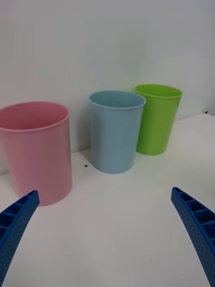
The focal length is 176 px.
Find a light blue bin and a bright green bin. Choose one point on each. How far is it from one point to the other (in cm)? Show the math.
Light blue bin: pixel (114, 132), depth ~ 48.4 cm
Bright green bin: pixel (157, 119), depth ~ 58.0 cm
Difference across the image ~ 15.3 cm
Depth difference = 58.0 - 48.4 = 9.6 cm
Total distance = sqrt(difference across the image**2 + depth difference**2) = sqrt(15.3**2 + 9.6**2) = 18.1 cm
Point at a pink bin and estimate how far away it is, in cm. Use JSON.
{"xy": [38, 152], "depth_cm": 36.2}
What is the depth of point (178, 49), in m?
0.666
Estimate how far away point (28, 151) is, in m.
0.354
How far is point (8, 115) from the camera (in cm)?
42.6
